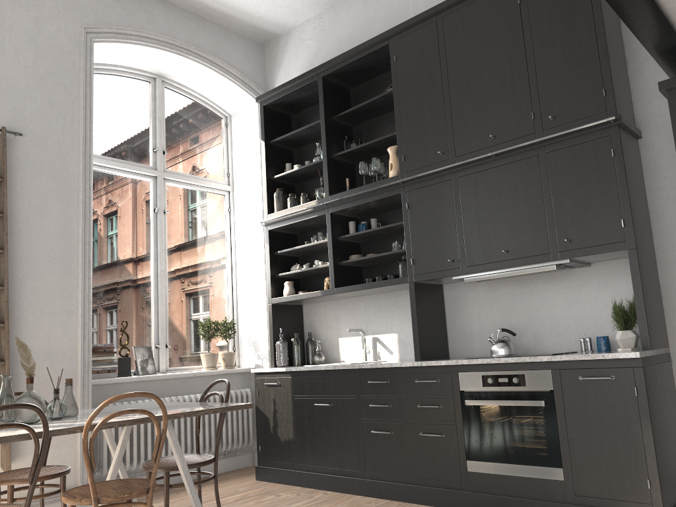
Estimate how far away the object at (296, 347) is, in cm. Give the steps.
Edges: (296, 332), (298, 366)
True span ≈ 31.0 cm
Span in the image = √((298 - 296)² + (366 - 332)²) = 34 px
Focal length ≈ 590 px
Distance from the camera = focal length × true span / span in the image = 590 × 31.0 / 34 = 537.9 cm
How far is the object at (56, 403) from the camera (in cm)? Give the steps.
Edges: (48, 368), (48, 419)
True span ≈ 27.9 cm
Span in the image = 419 - 368 = 51 px
Distance from the camera = focal length × true span / span in the image = 590 × 27.9 / 51 = 322.8 cm
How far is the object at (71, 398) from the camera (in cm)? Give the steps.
Edges: (67, 378), (72, 416)
True span ≈ 22.0 cm
Span in the image = √((72 - 67)² + (416 - 378)²) = 38 px
Distance from the camera = focal length × true span / span in the image = 590 × 22.0 / 38 = 341.6 cm
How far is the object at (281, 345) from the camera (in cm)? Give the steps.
Edges: (281, 328), (282, 367)
True span ≈ 35.5 cm
Span in the image = √((282 - 281)² + (367 - 328)²) = 39 px
Distance from the camera = focal length × true span / span in the image = 590 × 35.5 / 39 = 537.1 cm
